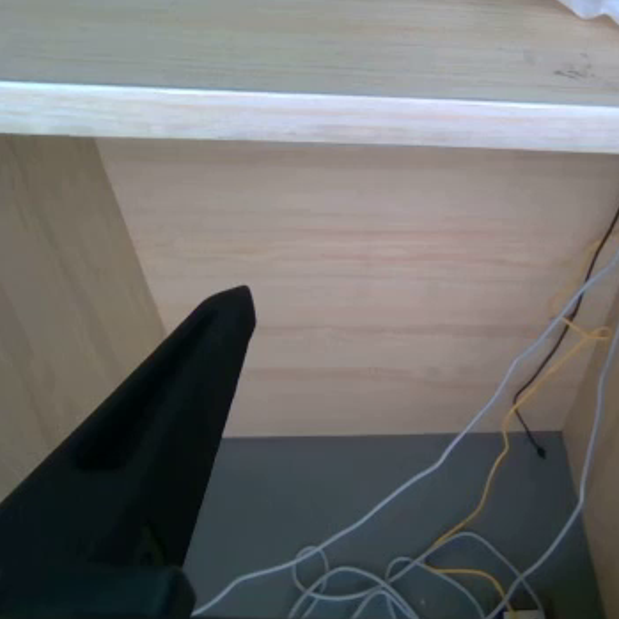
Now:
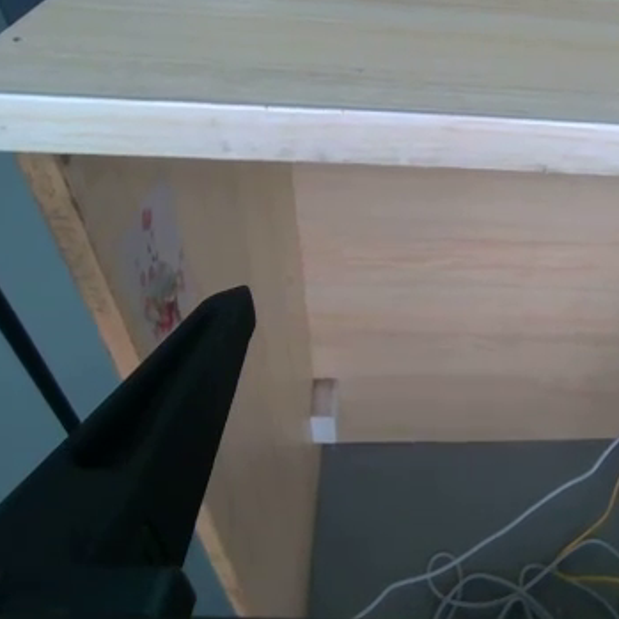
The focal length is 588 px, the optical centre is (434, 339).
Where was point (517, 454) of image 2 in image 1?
[399, 448]
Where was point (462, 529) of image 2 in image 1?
[333, 521]
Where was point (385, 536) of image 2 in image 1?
[255, 527]
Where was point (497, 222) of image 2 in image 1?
[320, 212]
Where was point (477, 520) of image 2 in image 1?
[350, 512]
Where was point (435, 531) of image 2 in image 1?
[306, 522]
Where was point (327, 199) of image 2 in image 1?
[141, 191]
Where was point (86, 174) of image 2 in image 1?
out of view
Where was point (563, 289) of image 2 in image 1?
[407, 280]
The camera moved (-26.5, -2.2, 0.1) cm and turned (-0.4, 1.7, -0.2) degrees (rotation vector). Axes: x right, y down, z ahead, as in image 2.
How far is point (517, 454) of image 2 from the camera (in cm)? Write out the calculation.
In image 1: (399, 448)
Lens distortion: small
Corrected for the turn = (399, 448) rotated by (0.4, -1.7, 0.2) degrees = (381, 444)
Disparity in x = 381 − 517 = -136 px
Pixels from centre = 381 − 434 = -53 px
Depth = (focal length × move right − pixels from centre × move ahead) ÷ disparity = (588 × (-26.5) − (-53) × 0.1) ÷ (-136) = (-15582 − (-5.3)) ÷ (-136) = -15576.7 ÷ (-136) = 114.5 cm
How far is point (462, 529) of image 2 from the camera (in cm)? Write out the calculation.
In image 1: (333, 521)
Lens distortion: small
Corrected for the turn = (333, 521) rotated by (0.4, -1.7, 0.2) degrees = (315, 517)
Disparity in x = 315 − 462 = -147 px
Pixels from centre = 315 − 434 = -119 px
Depth = (focal length × move right − pixels from centre × move ahead) ÷ disparity = (588 × (-26.5) − (-119) × 0.1) ÷ (-147) = (-15582 − (-11.9)) ÷ (-147) = -15570.1 ÷ (-147) = 105.9 cm
